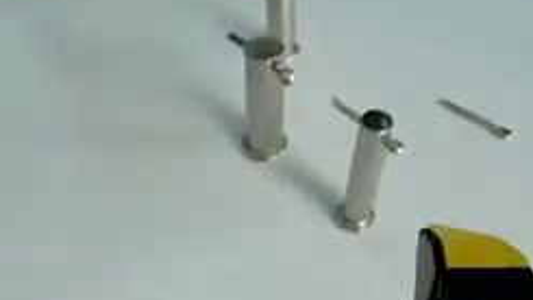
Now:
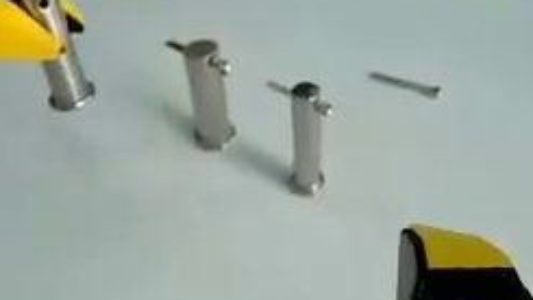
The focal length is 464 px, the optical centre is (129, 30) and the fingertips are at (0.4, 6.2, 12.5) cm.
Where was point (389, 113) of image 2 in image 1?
[455, 147]
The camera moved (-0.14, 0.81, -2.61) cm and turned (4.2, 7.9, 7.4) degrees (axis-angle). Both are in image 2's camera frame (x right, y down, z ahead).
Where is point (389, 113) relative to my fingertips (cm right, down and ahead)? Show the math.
Match in image 1: (455, 147)
Lens distortion: too large to triangulate
Estimated depth ≈ 24.8 cm
Right of the camera ≈ 15.8 cm
Down from the camera ≈ 5.0 cm
Offset = (right, down, depth) - fingertips = (15.8, 5.0, 24.8) - (0.4, 6.2, 12.5) = (15.4, -1.2, 12.3) cm
Between the fingers? no
